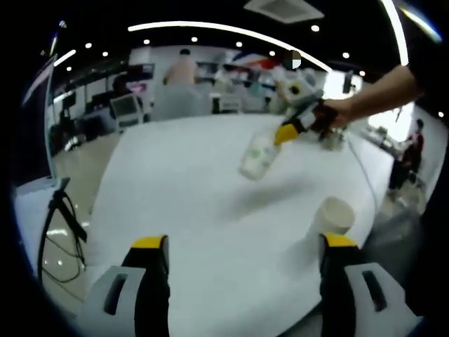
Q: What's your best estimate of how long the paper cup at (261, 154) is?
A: 9.8 centimeters
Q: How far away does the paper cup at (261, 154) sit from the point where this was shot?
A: 27.5 centimeters
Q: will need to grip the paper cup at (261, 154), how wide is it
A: 5.4 centimeters
